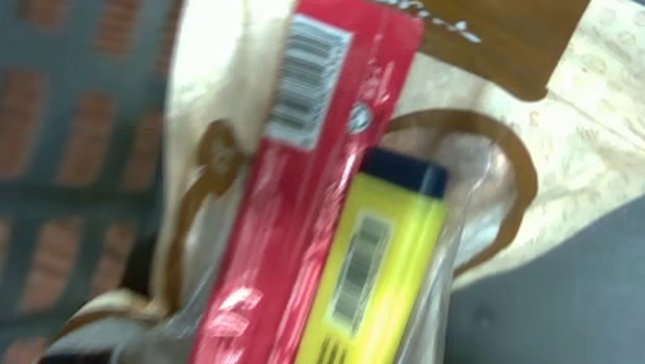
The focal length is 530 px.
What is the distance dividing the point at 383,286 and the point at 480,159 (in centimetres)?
4.2

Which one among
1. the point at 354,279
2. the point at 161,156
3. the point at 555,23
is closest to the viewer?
the point at 354,279

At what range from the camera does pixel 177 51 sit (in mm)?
171

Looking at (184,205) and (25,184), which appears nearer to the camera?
(25,184)

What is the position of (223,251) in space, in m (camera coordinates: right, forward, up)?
(-0.028, 0.154, -0.020)

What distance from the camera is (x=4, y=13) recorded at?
0.126m

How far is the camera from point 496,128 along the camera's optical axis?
13.7cm

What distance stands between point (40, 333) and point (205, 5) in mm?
107

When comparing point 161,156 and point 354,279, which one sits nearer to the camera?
point 354,279

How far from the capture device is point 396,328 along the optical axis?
0.418 feet

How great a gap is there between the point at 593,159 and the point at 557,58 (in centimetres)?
3.1

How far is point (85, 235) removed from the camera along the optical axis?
0.533 ft

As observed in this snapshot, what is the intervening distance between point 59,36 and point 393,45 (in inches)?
3.30

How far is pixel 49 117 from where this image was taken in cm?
14.3

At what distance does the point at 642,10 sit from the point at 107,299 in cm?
18.8

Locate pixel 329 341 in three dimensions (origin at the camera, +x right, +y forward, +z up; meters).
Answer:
(0.002, 0.134, -0.041)

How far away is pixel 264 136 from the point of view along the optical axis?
0.483 feet

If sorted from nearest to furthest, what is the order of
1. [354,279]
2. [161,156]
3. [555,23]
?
[354,279]
[555,23]
[161,156]

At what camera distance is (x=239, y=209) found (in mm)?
149

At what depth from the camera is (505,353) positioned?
16.2cm

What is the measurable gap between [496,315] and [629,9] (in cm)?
10.2

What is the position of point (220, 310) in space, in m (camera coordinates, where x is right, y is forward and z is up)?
(-0.028, 0.148, -0.036)

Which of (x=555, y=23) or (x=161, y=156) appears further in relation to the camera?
(x=161, y=156)
